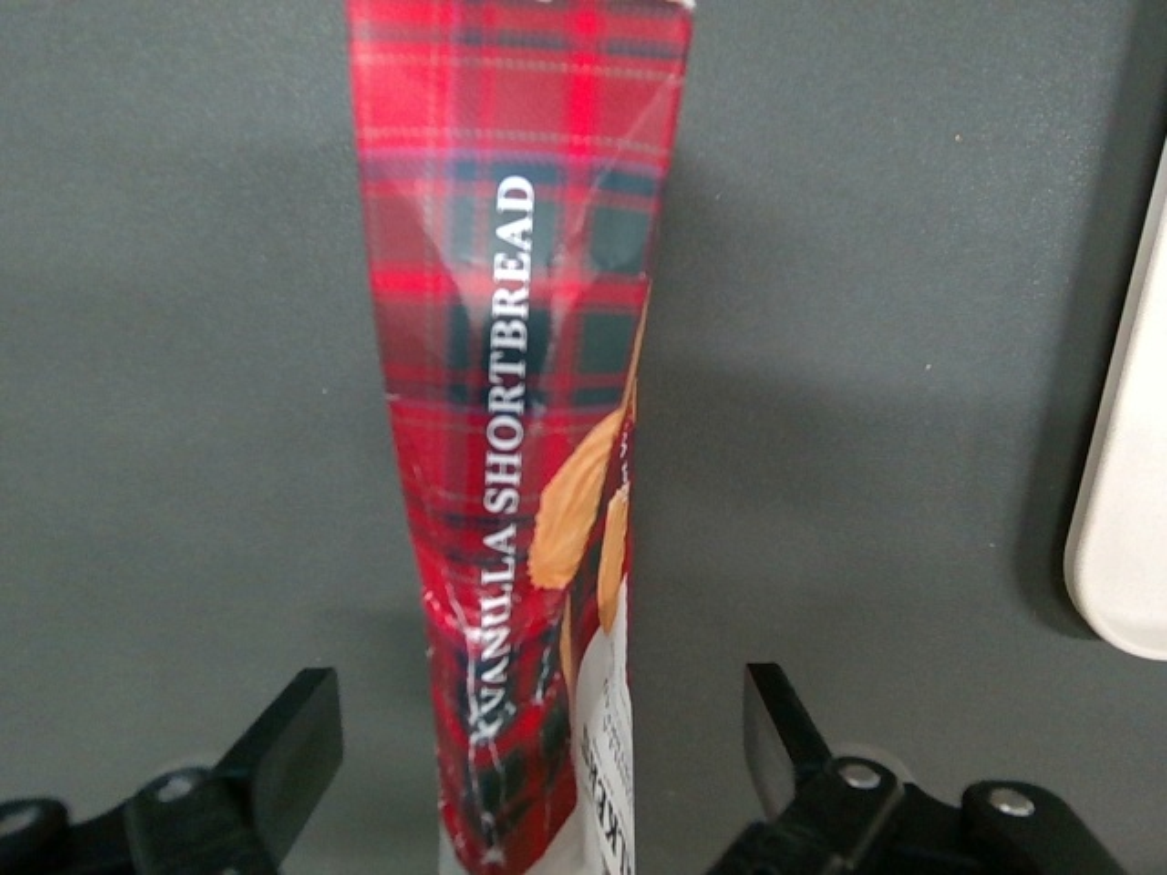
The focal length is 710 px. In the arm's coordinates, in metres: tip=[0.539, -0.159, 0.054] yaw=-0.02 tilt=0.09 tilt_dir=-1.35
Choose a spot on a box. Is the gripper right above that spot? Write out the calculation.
Box: at (522, 438)
Where the gripper would land: (543, 581)
Offset right in the picture ≈ 0.004 m
Offset up in the picture ≈ 0.073 m
Picture right, in the arm's axes = (cos(yaw), sin(yaw)) = (cos(-0.02), sin(-0.02)) = (1.000, -0.020)
Picture up, in the arm's axes = (-sin(yaw), cos(yaw)) = (0.020, 1.000)
Move = offset right × picture right + offset up × picture up = 0.004 × (1.000, -0.020) + 0.073 × (0.020, 1.000) = (0.005, 0.073) m
New position = tip + move = (0.539, -0.159) + (0.005, 0.073) = (0.544, -0.086) m
Distance to move = √(0.005² + 0.073²) = 0.073 m
Lined up (within 0.02 m)? 0.073 ≥ 0.02, so no
